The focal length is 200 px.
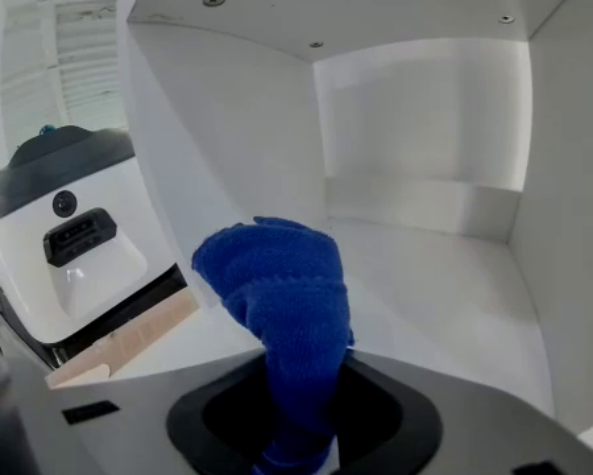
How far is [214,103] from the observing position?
0.144 m

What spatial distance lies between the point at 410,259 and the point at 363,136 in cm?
18.8

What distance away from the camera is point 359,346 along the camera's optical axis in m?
0.111

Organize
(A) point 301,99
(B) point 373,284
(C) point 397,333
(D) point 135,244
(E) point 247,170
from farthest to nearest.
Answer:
(D) point 135,244 → (A) point 301,99 → (E) point 247,170 → (B) point 373,284 → (C) point 397,333

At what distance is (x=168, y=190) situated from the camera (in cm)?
13.1

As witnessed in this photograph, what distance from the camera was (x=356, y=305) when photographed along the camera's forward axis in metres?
0.143

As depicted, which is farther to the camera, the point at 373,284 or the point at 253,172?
the point at 253,172

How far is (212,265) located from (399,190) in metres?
0.239

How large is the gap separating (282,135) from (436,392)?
0.794 ft

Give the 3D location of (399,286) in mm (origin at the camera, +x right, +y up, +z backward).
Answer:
(86, -41, -150)

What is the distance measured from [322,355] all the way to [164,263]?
53.6 centimetres

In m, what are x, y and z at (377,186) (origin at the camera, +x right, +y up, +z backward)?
(0.108, 0.070, -0.253)

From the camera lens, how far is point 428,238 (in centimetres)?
21.2

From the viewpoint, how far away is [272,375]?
0.073 metres

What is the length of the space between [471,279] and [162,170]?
26.3 cm

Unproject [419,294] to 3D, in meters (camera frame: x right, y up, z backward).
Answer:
(0.098, -0.045, -0.138)

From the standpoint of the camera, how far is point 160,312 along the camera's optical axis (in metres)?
0.299

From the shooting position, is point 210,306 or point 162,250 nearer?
point 210,306

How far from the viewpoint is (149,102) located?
107 millimetres

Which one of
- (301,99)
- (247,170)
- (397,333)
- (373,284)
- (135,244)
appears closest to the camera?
(397,333)

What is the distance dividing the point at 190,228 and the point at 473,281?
24.3 cm

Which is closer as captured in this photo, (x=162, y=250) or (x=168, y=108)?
(x=168, y=108)

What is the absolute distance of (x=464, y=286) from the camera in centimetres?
13.2
